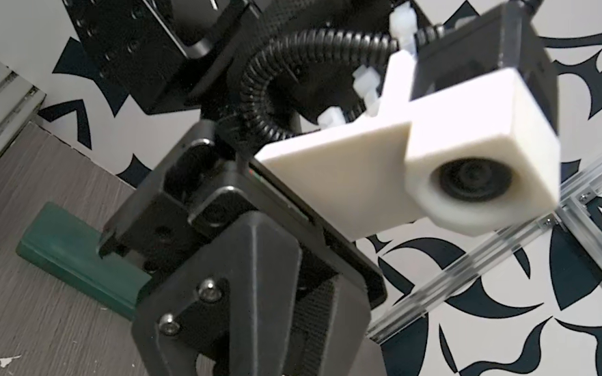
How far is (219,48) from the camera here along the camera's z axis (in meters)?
0.225

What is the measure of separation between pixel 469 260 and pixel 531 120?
81.0 centimetres

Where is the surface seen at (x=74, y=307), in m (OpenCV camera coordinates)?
(-0.243, 0.121, 0.463)

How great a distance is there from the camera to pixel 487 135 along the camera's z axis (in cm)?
11.0

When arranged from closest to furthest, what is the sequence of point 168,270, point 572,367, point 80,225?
point 168,270
point 80,225
point 572,367

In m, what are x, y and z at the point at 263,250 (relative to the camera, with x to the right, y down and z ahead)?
(-0.012, 0.018, 0.136)

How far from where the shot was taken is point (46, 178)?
55.7 cm

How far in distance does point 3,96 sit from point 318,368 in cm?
62.9

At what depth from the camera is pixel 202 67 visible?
22.5 centimetres

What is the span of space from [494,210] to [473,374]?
72.8cm

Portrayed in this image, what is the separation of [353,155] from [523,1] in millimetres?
57

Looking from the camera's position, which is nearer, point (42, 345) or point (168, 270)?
point (168, 270)

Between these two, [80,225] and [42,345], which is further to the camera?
[80,225]

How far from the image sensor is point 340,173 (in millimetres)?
153

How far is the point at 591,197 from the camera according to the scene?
79.1 cm

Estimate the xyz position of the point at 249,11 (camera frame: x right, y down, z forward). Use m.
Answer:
(-0.024, -0.071, 0.217)

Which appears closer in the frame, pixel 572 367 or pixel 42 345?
pixel 42 345

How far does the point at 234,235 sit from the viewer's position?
14.1 centimetres

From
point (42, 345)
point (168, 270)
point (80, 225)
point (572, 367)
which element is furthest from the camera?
point (572, 367)

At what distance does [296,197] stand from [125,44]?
12.6cm

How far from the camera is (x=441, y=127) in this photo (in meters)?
0.119

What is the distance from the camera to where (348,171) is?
0.497 ft

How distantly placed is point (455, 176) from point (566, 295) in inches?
28.42
